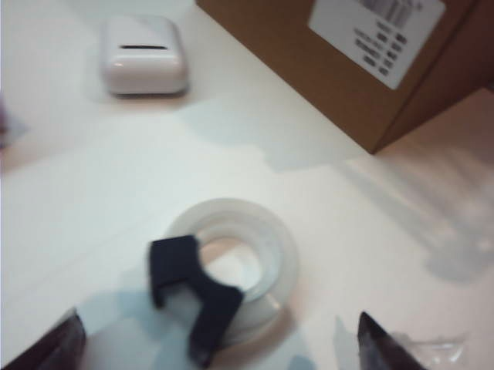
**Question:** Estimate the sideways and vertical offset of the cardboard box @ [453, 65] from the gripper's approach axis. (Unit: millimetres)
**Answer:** Shift 99 mm to the right and 50 mm up.

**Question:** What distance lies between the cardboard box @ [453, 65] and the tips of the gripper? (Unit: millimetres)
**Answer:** It measures 151 mm.

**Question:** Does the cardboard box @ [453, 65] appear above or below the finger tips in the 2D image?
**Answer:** The cardboard box @ [453, 65] appears above the finger tips in the 2D image.

